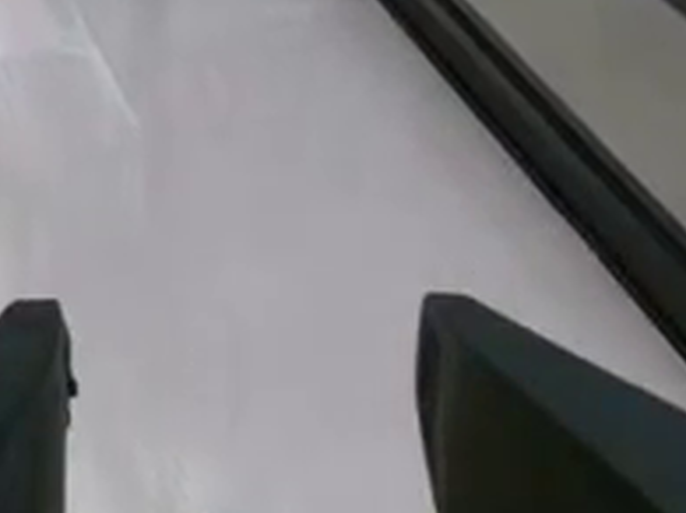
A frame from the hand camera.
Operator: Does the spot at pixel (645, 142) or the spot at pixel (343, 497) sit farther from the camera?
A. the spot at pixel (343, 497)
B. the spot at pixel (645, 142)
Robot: B.
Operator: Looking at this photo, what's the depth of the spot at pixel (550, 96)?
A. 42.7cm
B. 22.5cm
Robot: A.
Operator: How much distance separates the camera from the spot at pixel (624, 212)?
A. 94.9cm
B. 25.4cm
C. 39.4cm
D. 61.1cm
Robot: C.
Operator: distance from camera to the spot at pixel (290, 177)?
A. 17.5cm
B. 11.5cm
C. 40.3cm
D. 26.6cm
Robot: C.
